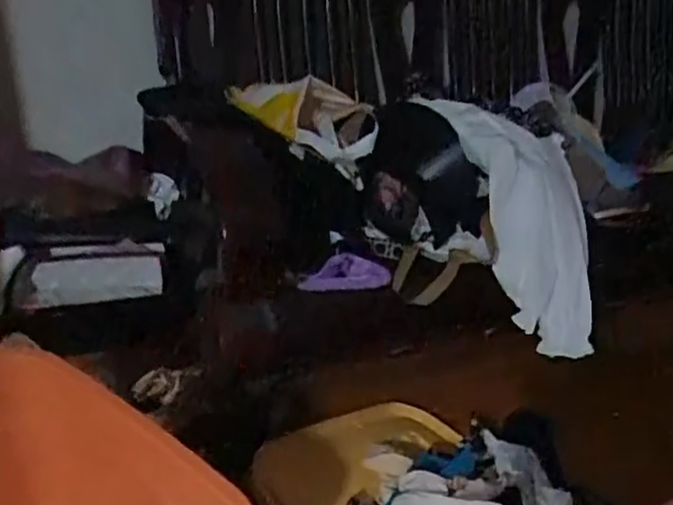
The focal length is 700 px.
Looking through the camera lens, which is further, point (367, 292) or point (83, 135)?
point (83, 135)

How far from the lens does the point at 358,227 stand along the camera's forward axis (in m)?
1.223

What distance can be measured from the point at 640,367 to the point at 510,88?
885 mm

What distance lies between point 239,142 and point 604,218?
28.22 inches

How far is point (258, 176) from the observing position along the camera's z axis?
1201mm

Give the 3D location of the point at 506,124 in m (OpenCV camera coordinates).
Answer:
(0.316, -0.237, 1.295)

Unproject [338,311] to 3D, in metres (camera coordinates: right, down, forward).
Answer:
(0.004, 0.103, 1.205)

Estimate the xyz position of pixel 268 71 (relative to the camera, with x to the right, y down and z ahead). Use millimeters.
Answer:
(-126, -334, 1301)

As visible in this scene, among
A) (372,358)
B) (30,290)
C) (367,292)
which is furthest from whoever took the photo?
(30,290)

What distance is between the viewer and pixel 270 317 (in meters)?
1.232

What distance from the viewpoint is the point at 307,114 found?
1261 millimetres

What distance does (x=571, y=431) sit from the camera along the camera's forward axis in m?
1.393

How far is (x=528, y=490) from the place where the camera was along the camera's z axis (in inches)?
40.75

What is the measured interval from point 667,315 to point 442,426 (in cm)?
48.7

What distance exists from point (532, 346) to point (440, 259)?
24.2 cm

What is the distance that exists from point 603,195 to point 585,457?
0.536 meters

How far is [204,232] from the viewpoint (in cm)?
146.3

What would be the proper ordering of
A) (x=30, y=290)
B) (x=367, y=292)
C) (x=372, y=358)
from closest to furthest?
(x=367, y=292) < (x=372, y=358) < (x=30, y=290)

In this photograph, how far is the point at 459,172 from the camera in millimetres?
1279

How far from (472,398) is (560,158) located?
20.33 inches

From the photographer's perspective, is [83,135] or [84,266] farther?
[84,266]

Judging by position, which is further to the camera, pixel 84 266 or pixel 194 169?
pixel 84 266

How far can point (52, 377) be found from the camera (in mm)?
894
